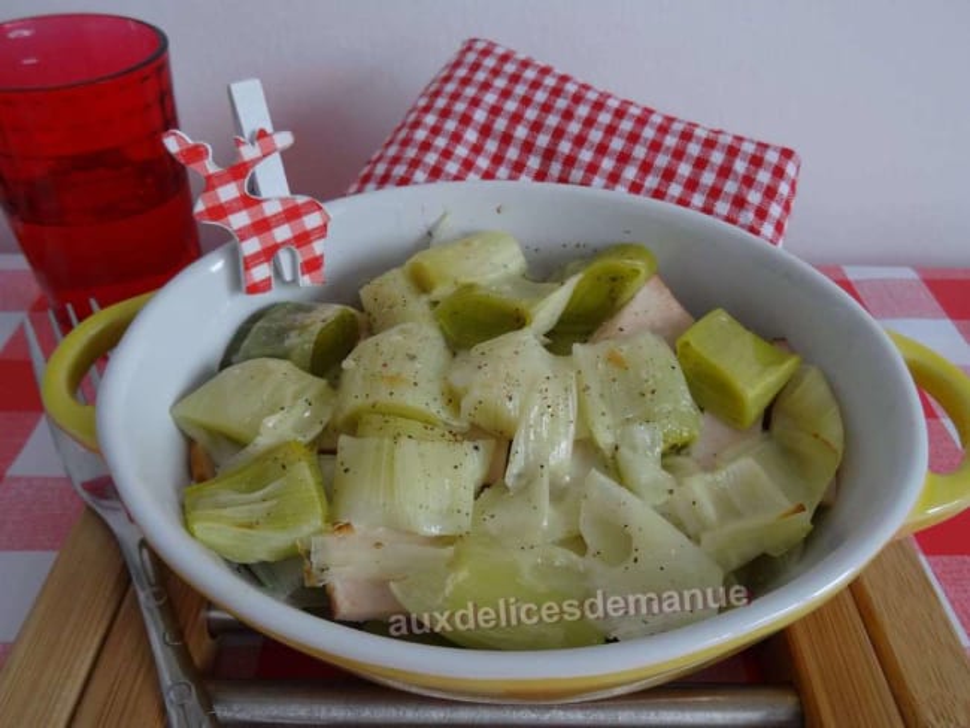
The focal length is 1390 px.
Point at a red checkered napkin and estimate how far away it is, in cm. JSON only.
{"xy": [578, 142], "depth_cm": 41.2}
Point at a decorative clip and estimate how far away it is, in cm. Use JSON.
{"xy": [255, 211], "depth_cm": 34.0}
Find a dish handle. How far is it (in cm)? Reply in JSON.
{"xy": [81, 364], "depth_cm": 32.4}
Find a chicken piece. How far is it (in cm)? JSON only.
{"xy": [367, 567], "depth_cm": 28.9}
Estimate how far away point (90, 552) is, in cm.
32.8
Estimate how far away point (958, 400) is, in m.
0.313
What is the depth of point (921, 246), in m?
0.500
